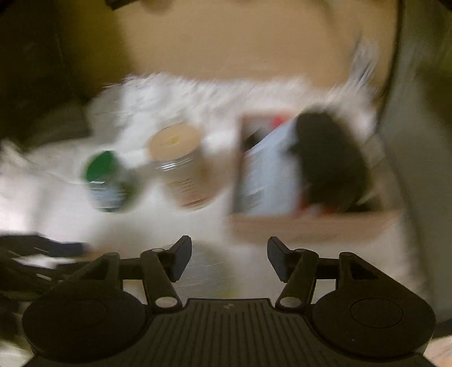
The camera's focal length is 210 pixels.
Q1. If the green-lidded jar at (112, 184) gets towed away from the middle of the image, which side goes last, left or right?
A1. right

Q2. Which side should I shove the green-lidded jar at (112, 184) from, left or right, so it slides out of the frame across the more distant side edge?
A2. left

